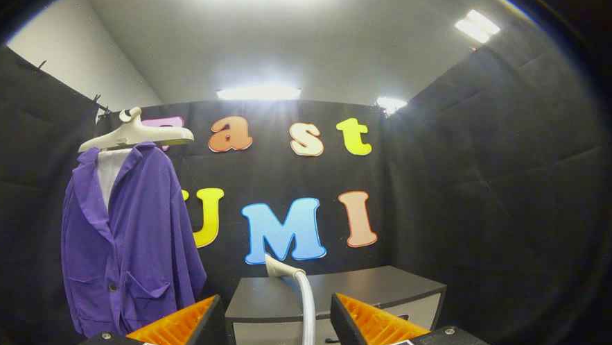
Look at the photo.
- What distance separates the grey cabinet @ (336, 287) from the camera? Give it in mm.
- About 546 mm
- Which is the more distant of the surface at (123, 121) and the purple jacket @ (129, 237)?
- The surface at (123, 121)
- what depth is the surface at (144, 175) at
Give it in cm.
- About 41.6 cm
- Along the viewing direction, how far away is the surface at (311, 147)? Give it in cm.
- About 115.9 cm
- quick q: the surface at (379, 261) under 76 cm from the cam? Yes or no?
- No
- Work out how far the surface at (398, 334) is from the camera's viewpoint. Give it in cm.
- About 7.3 cm
